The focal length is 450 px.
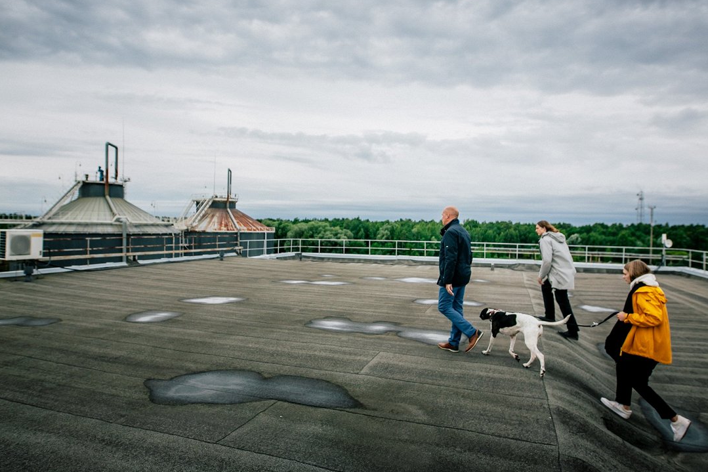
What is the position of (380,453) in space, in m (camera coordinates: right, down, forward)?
(0.19, 1.58, 3.31)

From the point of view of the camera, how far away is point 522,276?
57.9 feet

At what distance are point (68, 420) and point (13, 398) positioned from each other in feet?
2.84

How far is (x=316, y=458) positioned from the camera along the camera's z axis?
3204mm

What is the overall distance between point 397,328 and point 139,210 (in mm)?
55316

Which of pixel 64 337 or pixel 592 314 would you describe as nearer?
pixel 64 337

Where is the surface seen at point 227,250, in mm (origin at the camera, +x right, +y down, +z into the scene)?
(-6092, 711, 21754)

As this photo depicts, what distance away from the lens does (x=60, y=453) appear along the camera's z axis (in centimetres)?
318

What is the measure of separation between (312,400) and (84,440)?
6.04 ft

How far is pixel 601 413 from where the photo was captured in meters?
4.61

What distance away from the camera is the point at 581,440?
3642 mm

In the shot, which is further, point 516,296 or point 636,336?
point 516,296

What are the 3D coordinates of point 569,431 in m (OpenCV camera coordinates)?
(1.77, 1.61, 3.79)

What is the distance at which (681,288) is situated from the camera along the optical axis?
15.5 metres

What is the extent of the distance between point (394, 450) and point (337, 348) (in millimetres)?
2740

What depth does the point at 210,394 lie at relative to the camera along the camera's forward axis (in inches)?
170

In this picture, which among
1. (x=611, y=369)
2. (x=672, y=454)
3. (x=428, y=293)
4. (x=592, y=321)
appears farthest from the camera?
(x=428, y=293)

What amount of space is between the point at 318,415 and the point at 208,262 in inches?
652

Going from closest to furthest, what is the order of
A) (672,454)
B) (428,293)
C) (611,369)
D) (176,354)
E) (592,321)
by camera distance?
(672,454)
(176,354)
(611,369)
(592,321)
(428,293)

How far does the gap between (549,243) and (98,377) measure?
668cm

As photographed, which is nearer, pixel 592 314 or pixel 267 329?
pixel 267 329

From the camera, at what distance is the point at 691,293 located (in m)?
14.4

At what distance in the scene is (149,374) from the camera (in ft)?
15.9
